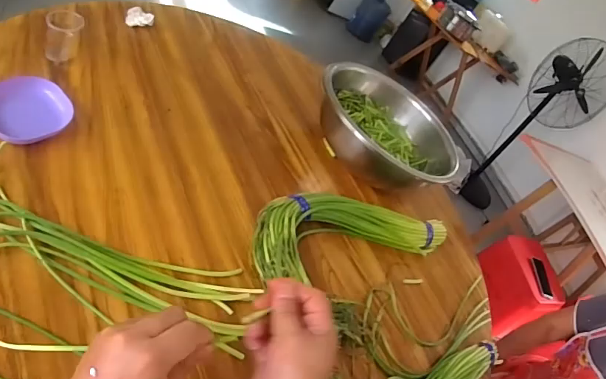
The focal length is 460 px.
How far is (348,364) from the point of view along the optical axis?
569 millimetres

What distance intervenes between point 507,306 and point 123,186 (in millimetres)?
1275

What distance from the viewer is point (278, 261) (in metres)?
0.575

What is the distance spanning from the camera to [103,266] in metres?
0.476

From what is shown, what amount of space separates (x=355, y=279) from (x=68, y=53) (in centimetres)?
61.8

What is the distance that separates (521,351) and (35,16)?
51.26 inches

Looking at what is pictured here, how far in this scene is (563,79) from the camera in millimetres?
2569

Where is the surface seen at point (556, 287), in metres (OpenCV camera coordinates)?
(0.996, 0.351, 1.535)

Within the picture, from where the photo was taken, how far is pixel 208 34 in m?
0.965

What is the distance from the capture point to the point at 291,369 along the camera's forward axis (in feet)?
1.128

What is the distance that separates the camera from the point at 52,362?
376mm

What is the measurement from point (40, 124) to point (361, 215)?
518mm

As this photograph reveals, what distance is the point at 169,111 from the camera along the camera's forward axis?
2.385 ft

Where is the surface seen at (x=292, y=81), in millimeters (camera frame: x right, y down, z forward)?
(-20, -241, 995)

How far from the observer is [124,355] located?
0.284 m

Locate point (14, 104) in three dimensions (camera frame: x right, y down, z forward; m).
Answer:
(-0.401, -0.130, 0.541)

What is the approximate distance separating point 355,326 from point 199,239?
0.247 meters
